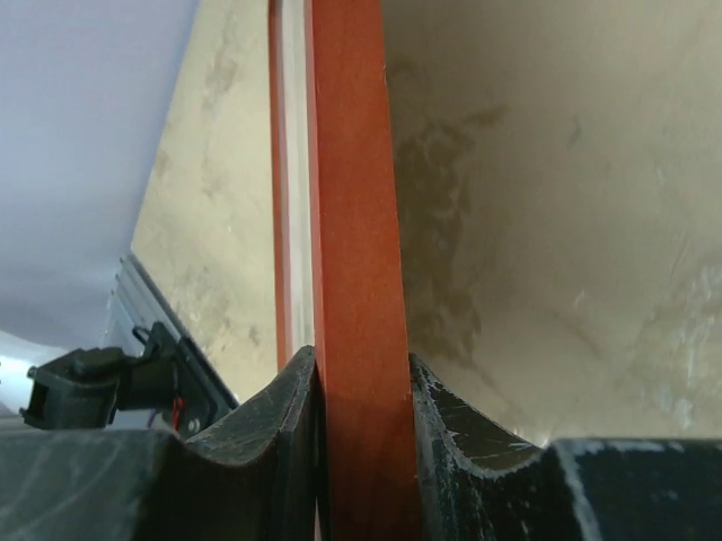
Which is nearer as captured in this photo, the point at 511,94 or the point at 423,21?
the point at 511,94

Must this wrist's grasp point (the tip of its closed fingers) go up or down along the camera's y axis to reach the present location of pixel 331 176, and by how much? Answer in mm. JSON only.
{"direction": "up", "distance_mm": 52}

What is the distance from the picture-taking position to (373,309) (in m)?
0.12

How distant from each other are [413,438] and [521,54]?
277 millimetres

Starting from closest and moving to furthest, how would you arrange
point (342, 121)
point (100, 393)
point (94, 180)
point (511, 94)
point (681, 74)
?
point (342, 121)
point (681, 74)
point (511, 94)
point (100, 393)
point (94, 180)

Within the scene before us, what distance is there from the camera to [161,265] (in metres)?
0.69

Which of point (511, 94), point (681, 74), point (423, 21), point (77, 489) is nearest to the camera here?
point (77, 489)

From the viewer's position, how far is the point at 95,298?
80.0 centimetres

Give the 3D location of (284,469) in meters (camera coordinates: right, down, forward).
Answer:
(-0.012, 0.032, 0.079)

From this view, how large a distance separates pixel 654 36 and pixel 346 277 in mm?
239

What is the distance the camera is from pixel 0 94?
0.62 m

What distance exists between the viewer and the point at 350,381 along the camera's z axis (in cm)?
11.4

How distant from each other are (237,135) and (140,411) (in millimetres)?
390

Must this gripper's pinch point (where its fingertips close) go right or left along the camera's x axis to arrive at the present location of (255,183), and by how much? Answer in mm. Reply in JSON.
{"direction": "left", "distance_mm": 113}

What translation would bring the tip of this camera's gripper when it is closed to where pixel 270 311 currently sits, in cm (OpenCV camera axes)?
(-8.9, 1.2, 32.8)

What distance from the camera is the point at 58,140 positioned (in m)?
0.68

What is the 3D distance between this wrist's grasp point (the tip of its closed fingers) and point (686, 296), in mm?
172

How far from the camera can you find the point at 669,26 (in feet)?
0.81

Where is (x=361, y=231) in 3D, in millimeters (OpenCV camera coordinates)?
(0, -10, 122)

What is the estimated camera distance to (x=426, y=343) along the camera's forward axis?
334 mm

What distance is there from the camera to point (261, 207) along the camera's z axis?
51.0 cm

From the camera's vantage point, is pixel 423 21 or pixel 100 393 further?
pixel 100 393

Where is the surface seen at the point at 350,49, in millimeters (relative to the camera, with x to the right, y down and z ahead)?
(-3, -60, 133)

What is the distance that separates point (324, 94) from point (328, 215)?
0.110ft

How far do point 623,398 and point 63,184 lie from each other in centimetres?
74.8

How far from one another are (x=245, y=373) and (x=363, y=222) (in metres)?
0.41

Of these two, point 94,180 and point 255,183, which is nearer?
point 255,183
